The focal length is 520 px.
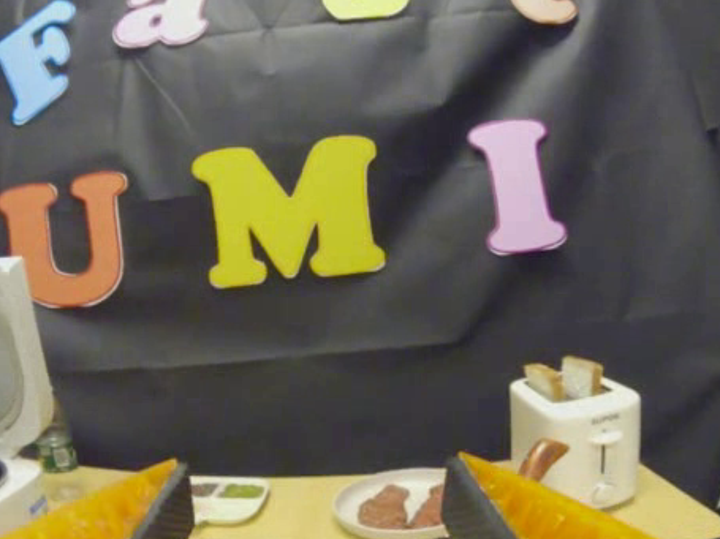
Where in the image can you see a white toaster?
(578, 435)

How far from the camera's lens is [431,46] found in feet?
3.237

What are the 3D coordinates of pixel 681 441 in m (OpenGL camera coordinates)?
(0.736, -0.433, -0.918)

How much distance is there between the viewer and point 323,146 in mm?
977

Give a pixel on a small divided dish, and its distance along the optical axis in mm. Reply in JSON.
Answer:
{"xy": [233, 497], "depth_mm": 673}

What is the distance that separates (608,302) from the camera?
0.993 metres

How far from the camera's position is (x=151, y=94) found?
96.6 centimetres

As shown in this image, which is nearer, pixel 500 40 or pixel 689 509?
pixel 689 509

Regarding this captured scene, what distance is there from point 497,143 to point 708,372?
739 mm

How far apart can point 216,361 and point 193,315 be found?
4.46 inches

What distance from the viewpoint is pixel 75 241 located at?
0.950m

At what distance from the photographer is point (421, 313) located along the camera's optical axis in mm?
999

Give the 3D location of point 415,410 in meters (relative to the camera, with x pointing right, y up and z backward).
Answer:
(0.116, -0.320, -0.989)

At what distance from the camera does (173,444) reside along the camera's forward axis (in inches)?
37.30

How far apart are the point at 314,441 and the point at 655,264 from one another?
32.73 inches

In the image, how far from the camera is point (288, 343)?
984 mm

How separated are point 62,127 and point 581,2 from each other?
1.258 meters

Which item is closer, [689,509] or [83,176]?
[689,509]
